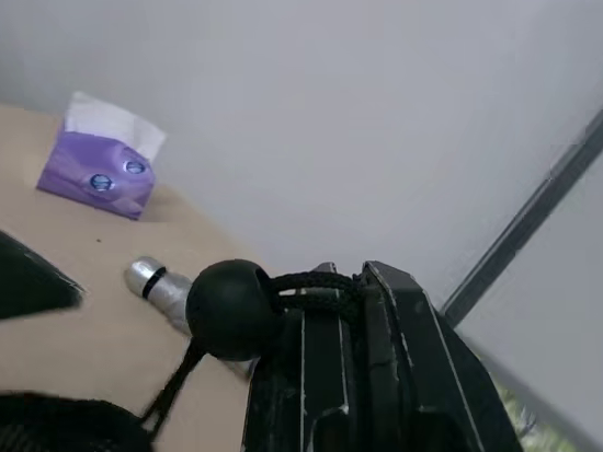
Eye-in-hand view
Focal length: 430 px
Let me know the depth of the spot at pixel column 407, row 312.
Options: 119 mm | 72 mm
72 mm
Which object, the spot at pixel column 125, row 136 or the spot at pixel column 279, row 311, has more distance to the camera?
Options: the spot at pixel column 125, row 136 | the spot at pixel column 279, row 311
the spot at pixel column 125, row 136
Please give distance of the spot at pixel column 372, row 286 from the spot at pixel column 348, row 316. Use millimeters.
9 mm
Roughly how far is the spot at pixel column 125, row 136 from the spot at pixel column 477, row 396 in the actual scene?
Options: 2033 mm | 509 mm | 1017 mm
509 mm
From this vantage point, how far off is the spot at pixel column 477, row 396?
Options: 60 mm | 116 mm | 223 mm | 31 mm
60 mm
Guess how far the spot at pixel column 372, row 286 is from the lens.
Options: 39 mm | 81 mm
81 mm
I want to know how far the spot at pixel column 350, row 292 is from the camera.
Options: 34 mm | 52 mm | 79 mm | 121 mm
79 mm
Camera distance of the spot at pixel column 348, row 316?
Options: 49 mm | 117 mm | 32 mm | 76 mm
76 mm
